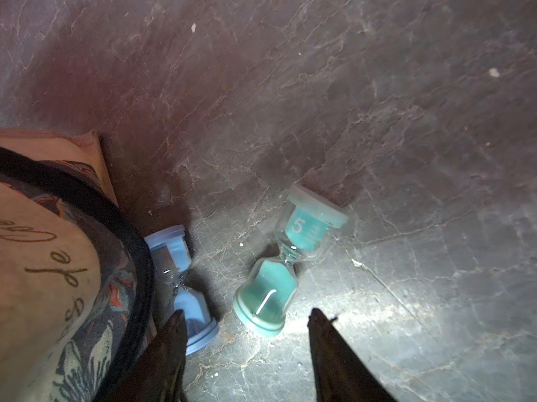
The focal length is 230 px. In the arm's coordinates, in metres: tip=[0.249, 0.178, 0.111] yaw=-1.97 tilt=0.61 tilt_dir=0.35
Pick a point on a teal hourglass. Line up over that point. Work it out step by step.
Teal hourglass: pixel (285, 265)
Going straight down, the gripper lands at: (297, 261)
Offset right in the image ≈ -0.006 m
Offset up in the image ≈ 0.000 m
Image right, in the arm's axes = (cos(yaw), sin(yaw)) = (cos(-1.97), sin(-1.97)) = (-0.389, -0.921)
Image up, in the arm's axes = (-sin(yaw), cos(yaw)) = (0.921, -0.389)
Move = offset right × image right + offset up × image up = -0.006 × (-0.389, -0.921) + 0.000 × (0.921, -0.389) = (0.002, 0.006) m
Target = tip + move = (0.249, 0.178) + (0.002, 0.006) = (0.251, 0.184) m
Length of the move = √(0.002² + 0.006²) = 0.006 m
Already lined up (within 0.02 m)? 0.006 < 0.02, so yes
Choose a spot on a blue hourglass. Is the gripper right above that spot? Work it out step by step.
Blue hourglass: pixel (193, 310)
Going straight down, the gripper lands at: (297, 261)
Offset right in the image ≈ -0.088 m
Offset up in the image ≈ -0.047 m
Image right, in the arm's axes = (cos(yaw), sin(yaw)) = (cos(-1.97), sin(-1.97)) = (-0.389, -0.921)
Image up, in the arm's axes = (-sin(yaw), cos(yaw)) = (0.921, -0.389)
Move = offset right × image right + offset up × image up = -0.088 × (-0.389, -0.921) + (-0.047) × (0.921, -0.389) = (-0.009, 0.099) m
Target = tip + move = (0.249, 0.178) + (-0.009, 0.099) = (0.240, 0.277) m
Length of the move = √((-0.009)² + 0.099²) = 0.099 m
Lined up (within 0.02 m)? 0.099 ≥ 0.02, so no
